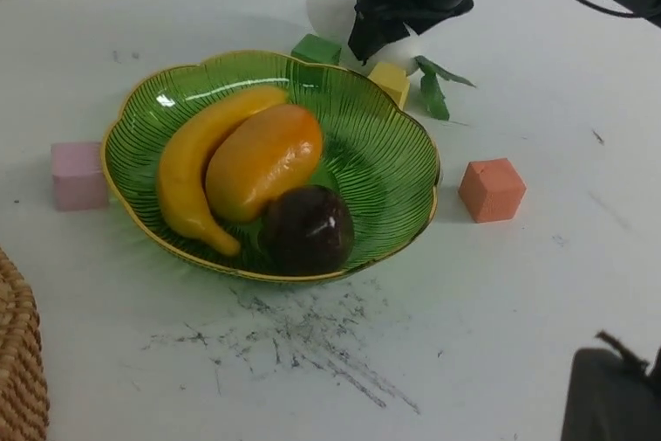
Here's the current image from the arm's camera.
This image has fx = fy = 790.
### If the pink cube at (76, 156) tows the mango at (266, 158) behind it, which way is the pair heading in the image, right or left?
Left

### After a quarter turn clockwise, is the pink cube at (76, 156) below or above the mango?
Above

